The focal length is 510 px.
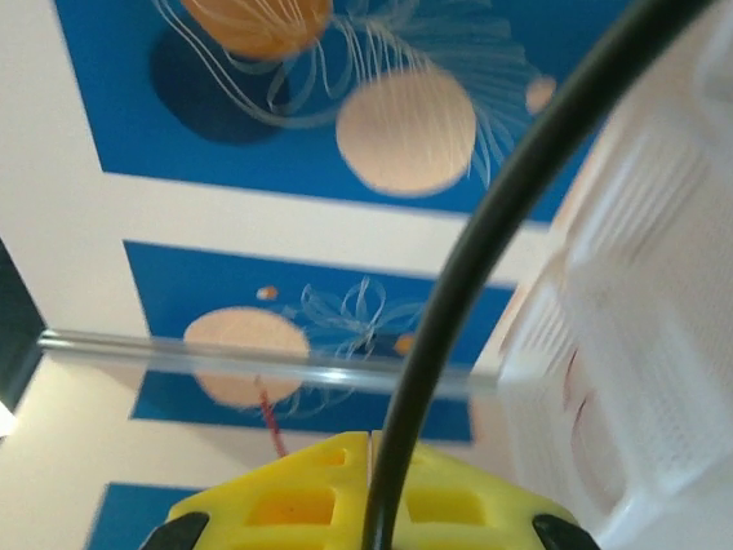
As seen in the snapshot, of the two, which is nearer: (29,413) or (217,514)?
(217,514)

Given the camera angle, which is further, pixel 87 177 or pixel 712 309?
pixel 87 177

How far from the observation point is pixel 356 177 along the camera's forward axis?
0.662 m

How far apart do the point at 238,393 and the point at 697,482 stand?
724mm

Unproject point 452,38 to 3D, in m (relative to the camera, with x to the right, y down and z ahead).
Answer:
(0.089, -0.247, 0.528)

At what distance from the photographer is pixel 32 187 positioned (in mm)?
688

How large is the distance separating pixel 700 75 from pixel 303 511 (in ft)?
1.867

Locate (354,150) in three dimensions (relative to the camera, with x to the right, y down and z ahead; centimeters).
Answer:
(-1.5, -15.5, 63.2)

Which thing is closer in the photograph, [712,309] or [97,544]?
[712,309]

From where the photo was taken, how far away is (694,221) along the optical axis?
1.959ft

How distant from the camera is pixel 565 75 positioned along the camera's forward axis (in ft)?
1.816

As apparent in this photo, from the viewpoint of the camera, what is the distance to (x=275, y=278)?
0.810m

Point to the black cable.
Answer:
[494, 227]

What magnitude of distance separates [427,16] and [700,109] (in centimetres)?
27.5

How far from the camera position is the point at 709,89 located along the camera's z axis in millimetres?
475

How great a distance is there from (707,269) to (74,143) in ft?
2.545

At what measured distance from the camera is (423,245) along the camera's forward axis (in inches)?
29.58

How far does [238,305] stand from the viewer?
863mm
